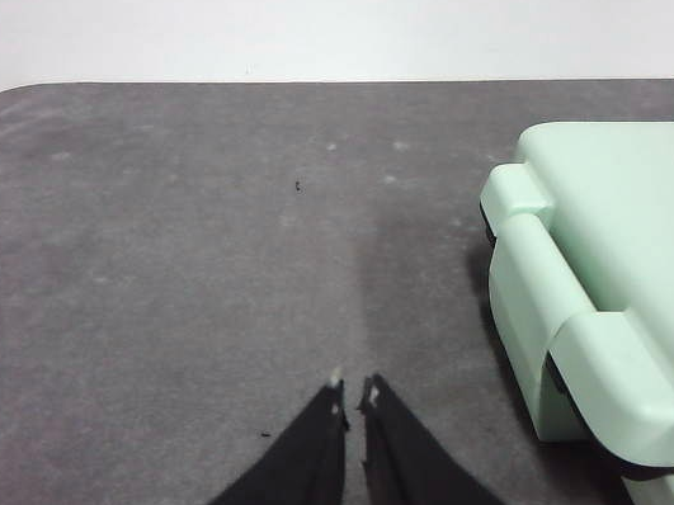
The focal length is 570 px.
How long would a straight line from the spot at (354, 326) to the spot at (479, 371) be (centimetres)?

distance from the spot at (354, 326) to the spot at (479, 371) is roughly 7.1 cm

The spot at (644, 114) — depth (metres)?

The spot at (644, 114) has a depth from the camera of 0.587 m.

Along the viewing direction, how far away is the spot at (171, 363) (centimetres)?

From where the picture was taken, the spot at (171, 363) is about 29.5 cm away.

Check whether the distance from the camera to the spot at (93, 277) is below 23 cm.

no

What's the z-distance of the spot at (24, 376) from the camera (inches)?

In this image, the depth of the spot at (24, 376) is roughly 11.4 in.

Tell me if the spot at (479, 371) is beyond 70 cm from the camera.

no

